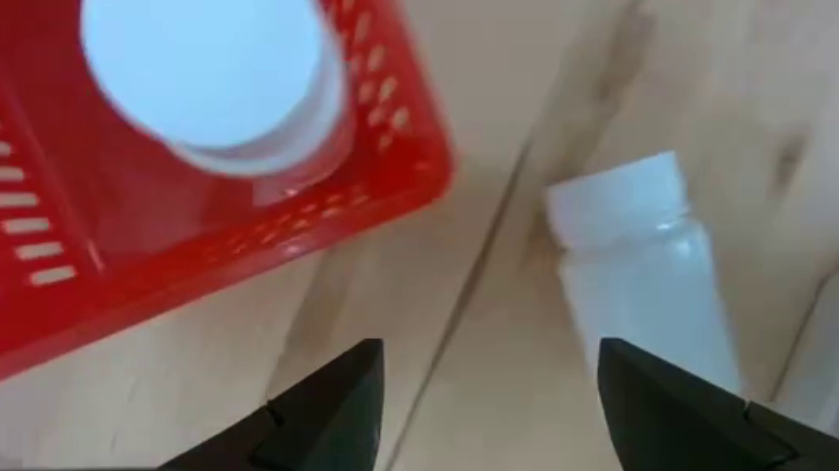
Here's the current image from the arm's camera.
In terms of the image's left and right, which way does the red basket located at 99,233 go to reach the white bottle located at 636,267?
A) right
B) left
A)
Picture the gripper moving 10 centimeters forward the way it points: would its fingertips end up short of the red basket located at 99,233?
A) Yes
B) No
B)
